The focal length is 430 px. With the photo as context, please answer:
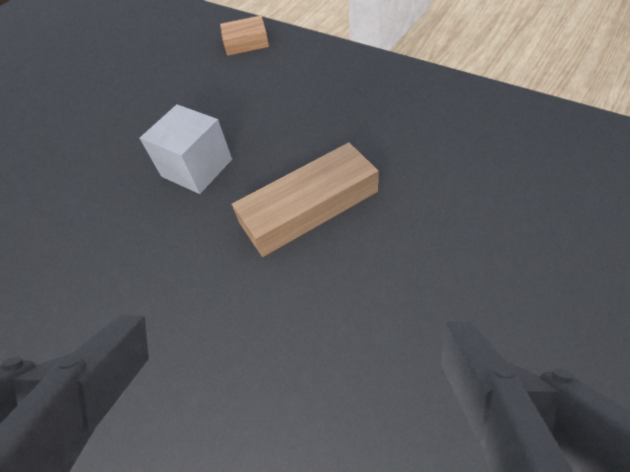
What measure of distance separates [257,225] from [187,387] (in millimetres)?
136

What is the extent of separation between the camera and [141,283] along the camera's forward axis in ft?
1.230

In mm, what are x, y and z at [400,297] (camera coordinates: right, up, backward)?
(68, -49, -343)

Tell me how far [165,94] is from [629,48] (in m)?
1.956

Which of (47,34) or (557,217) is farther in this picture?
(47,34)

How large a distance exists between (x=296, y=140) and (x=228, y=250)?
0.485ft

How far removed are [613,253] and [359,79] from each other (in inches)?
12.49

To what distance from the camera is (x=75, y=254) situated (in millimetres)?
401

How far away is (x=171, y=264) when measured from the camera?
384 mm

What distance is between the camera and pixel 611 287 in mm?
331

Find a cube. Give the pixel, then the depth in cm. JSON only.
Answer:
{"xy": [187, 147], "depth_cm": 39.0}

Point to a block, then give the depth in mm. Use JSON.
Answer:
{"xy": [306, 198], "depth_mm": 375}

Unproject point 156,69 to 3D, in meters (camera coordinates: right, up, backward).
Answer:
(-0.207, 0.217, -0.563)

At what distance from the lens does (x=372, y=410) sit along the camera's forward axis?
0.297 m

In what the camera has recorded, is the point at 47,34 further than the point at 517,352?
Yes

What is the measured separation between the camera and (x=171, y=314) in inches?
13.97

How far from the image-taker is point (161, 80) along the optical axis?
21.55 inches

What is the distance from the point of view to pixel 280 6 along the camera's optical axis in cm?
218.7

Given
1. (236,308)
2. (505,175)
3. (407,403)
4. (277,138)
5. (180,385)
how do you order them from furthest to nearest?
(277,138), (505,175), (236,308), (180,385), (407,403)
